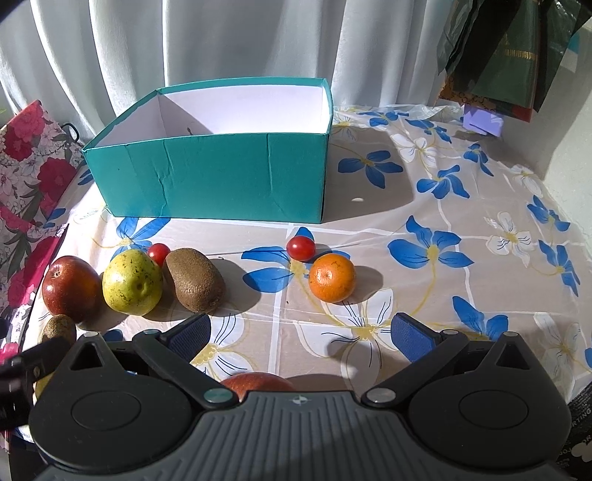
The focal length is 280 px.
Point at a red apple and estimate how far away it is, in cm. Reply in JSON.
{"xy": [70, 288], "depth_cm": 19.1}
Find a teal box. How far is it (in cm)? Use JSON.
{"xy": [239, 149], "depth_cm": 23.9}
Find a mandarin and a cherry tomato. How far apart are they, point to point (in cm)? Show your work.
Mandarin: pixel (332, 276), depth ≈ 22.3 cm
Cherry tomato: pixel (300, 248), depth ≈ 26.3 cm
Offset in the image plane ≈ 3.4 cm
Depth offset = 26.3 − 22.3 = 4.0 cm
Total distance = √(offset in the image plane² + depth offset²) = √(3.4² + 4.0²) = 5.2 cm
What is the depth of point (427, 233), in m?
0.30
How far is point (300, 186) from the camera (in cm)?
27.1
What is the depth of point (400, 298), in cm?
24.9
